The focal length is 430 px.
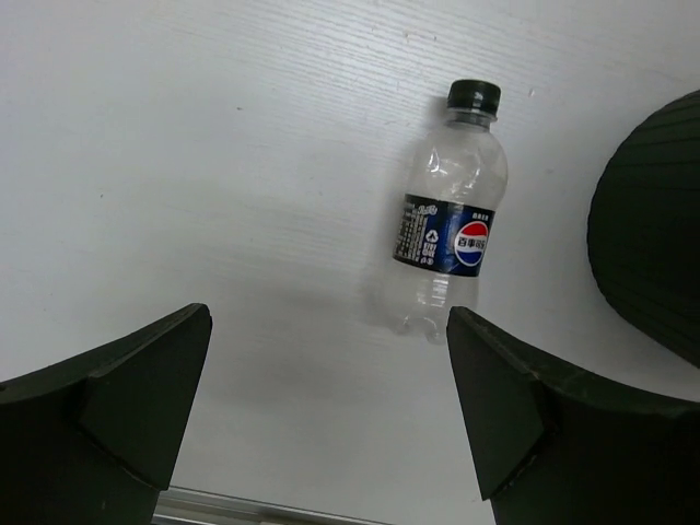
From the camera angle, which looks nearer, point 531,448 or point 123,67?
point 531,448

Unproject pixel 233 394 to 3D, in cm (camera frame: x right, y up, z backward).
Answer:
(-8.2, -9.7, -32.5)

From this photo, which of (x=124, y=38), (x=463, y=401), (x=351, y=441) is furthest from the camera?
(x=351, y=441)

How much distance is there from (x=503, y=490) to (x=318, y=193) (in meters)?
0.225

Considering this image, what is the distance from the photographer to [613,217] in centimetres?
27.5

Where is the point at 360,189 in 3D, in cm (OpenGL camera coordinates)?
(1.3, 5.2, -29.2)

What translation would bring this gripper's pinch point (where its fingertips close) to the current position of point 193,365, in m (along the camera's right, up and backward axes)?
(-0.042, -0.015, 0.014)

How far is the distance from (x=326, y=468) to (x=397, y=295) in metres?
0.170

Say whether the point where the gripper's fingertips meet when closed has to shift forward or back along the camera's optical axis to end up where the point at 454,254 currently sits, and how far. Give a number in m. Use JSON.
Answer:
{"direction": "forward", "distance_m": 0.095}

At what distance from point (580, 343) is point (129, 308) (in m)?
0.335

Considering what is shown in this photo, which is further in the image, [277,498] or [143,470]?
[277,498]

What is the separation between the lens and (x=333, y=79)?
0.902 feet

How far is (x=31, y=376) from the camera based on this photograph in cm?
8.5

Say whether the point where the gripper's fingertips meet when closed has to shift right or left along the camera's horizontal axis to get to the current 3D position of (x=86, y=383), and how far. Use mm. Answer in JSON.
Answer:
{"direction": "left", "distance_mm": 43}

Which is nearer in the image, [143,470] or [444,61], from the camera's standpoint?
[143,470]

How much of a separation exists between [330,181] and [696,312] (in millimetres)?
214

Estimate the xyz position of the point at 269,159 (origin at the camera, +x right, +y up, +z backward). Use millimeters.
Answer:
(-48, 71, -285)

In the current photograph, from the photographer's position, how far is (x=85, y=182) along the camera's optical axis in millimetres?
285

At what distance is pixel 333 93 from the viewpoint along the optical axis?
0.277 m

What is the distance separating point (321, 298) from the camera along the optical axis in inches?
12.17

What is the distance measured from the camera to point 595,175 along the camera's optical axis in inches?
11.59

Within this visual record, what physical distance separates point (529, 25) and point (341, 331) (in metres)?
0.239

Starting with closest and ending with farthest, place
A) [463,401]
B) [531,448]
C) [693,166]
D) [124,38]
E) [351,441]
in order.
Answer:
[531,448] → [463,401] → [693,166] → [124,38] → [351,441]

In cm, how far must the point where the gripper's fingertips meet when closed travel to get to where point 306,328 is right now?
16.8

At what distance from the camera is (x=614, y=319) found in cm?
31.9

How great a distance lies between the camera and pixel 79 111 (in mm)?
274

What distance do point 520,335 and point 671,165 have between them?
0.145 m
